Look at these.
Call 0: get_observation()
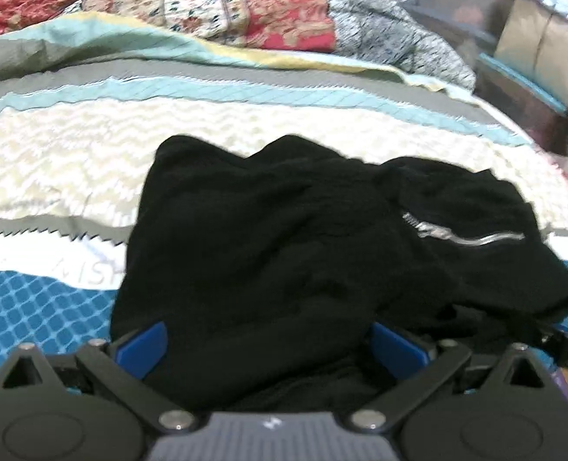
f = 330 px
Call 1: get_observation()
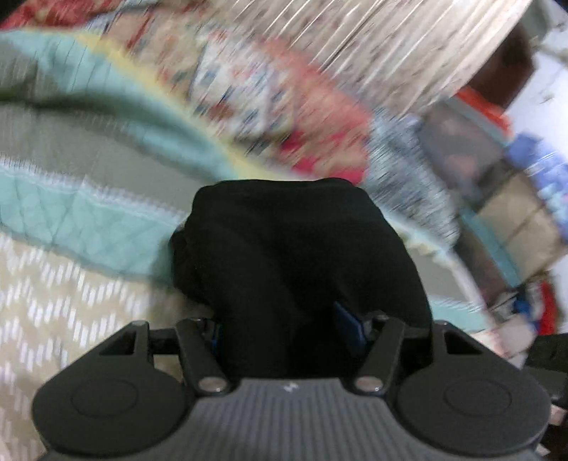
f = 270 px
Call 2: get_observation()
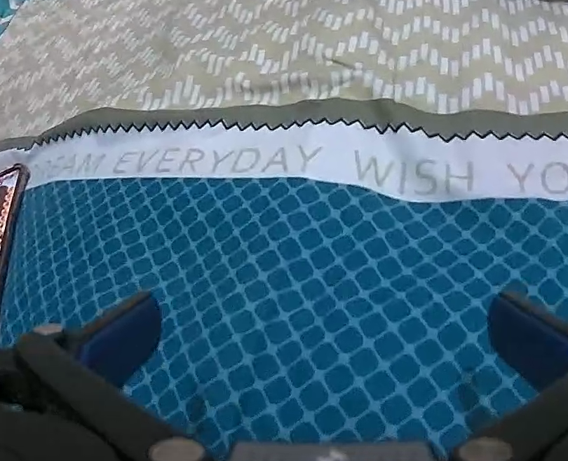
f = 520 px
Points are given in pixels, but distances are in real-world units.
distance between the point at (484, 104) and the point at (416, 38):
3.2 inches
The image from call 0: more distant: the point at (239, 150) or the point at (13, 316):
the point at (239, 150)
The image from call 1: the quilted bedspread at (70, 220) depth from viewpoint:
7.0 inches
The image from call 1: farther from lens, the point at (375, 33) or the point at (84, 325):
the point at (375, 33)
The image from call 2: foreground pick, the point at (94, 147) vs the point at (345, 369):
the point at (345, 369)
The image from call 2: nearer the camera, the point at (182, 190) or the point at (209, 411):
the point at (209, 411)
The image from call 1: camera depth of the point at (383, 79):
41.3 inches
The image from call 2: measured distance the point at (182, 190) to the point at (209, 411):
5.3 inches
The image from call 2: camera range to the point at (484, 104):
10.9 inches
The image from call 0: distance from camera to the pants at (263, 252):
7.6 inches
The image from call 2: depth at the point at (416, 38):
13.0 inches
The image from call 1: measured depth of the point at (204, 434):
1.7 inches
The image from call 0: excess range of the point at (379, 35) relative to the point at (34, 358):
27.0 inches
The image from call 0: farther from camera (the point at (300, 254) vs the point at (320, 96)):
the point at (320, 96)
